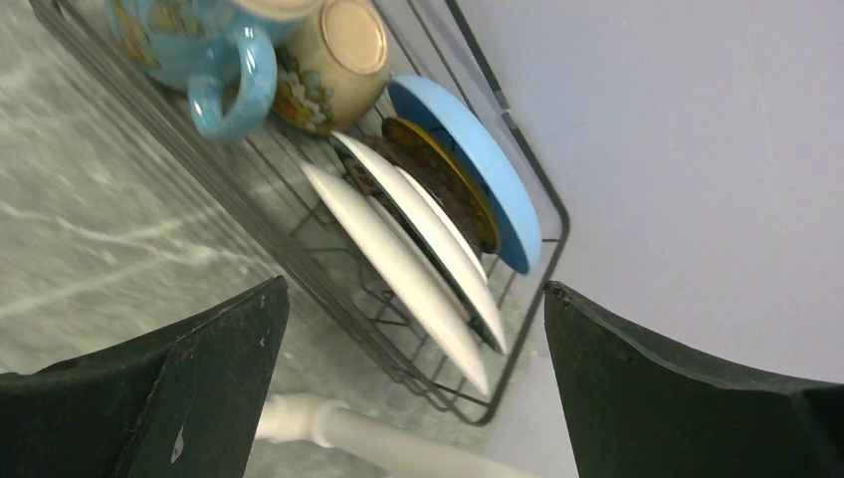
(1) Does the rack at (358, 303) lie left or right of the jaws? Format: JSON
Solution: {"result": "left"}
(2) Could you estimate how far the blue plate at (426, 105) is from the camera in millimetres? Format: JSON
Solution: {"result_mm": 286}
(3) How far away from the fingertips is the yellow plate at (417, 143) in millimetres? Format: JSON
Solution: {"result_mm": 205}
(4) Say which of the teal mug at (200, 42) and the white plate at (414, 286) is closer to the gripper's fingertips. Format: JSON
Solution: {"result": "white plate"}
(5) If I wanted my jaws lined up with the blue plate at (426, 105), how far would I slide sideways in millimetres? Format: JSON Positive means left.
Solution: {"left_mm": -3}
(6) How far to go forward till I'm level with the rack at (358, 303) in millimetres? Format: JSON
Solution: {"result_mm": 128}
